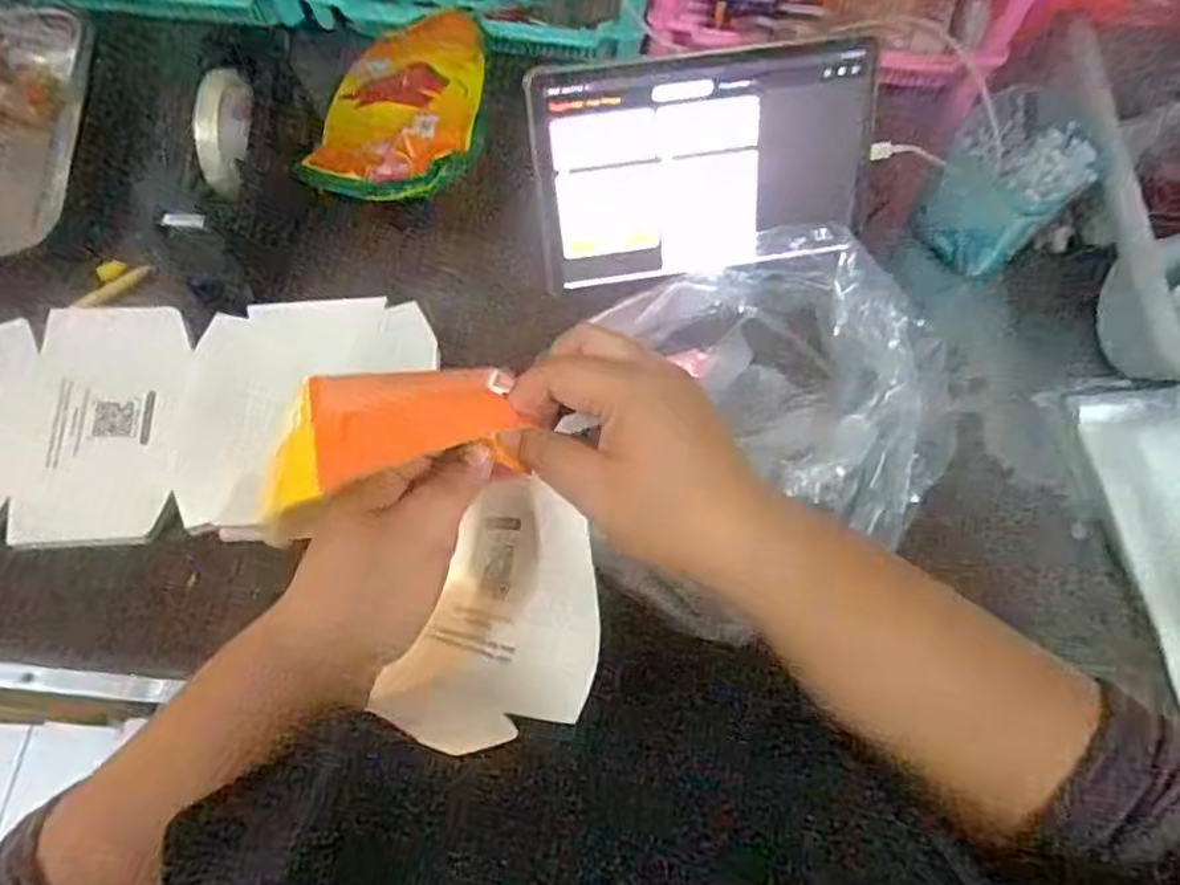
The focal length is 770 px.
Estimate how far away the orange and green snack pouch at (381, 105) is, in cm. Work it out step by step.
Edge pixels: (458, 9), (364, 199)
Physical size ≈ 17.7 cm
Size in pixels = √((458 − 364)² + (199 − 9)²) = 212 px
Depth = focal length × physical size ÷ size in pixels = 770 × 17.7 ÷ 212 = 64.3 cm
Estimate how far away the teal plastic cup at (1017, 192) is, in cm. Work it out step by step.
Edge pixels: (927, 248), (1069, 112)
Physical size ≈ 15.6 cm
Size in pixels = √((1069 − 927)² + (248 − 112)²) = 197 px
Depth = focal length × physical size ÷ size in pixels = 770 × 15.6 ÷ 197 = 61.0 cm
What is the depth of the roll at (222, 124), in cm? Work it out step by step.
Edge pixels: (232, 67), (218, 196)
Physical size ≈ 9.6 cm
Size in pixels = √((232 − 218)² + (196 − 67)²) = 130 px
Depth = focal length × physical size ÷ size in pixels = 770 × 9.6 ÷ 130 = 56.9 cm
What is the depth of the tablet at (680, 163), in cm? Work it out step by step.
Edge pixels: (534, 177), (871, 143)
Physical size ≈ 25.6 cm
Size in pixels = √((871 − 534)² + (177 − 143)²) = 339 px
Depth = focal length × physical size ÷ size in pixels = 770 × 25.6 ÷ 339 = 58.1 cm
